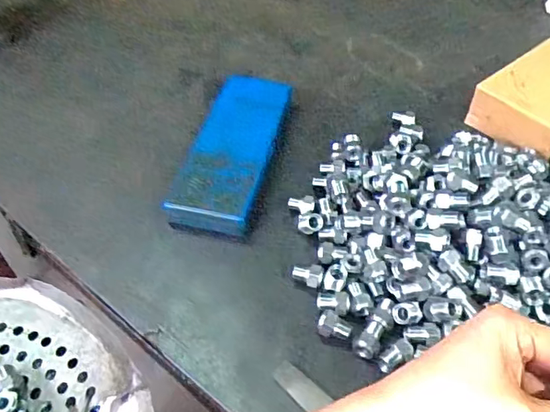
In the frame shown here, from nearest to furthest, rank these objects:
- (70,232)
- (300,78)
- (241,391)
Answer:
(241,391) → (70,232) → (300,78)

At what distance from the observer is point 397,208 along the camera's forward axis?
503 mm

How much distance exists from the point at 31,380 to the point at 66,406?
0.045m

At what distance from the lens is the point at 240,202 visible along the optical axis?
55.9 cm

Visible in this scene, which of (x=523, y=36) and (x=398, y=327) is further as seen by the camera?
(x=523, y=36)

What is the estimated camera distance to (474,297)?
480mm

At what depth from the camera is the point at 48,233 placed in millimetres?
566

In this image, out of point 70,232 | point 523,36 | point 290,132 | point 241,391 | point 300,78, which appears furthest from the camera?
point 523,36

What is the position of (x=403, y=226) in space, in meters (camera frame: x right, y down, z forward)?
(0.126, 0.020, 0.514)

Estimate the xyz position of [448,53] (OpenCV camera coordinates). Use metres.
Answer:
(0.268, -0.236, 0.814)

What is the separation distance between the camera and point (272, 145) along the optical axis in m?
0.619

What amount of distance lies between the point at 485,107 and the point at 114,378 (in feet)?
1.729

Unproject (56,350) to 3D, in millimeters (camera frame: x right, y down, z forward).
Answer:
(-214, 142, 515)

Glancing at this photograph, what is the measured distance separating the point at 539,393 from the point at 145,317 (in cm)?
34.9

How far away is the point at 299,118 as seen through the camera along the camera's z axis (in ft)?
2.211

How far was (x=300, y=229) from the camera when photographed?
0.536 m

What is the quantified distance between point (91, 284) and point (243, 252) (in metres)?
0.157

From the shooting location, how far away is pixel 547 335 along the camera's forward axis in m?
0.278

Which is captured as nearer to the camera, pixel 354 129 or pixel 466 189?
pixel 466 189

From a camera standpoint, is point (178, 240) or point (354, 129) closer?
point (178, 240)

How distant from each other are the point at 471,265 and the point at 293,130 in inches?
10.85

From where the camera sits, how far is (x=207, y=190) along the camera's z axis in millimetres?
573

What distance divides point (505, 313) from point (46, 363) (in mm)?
427
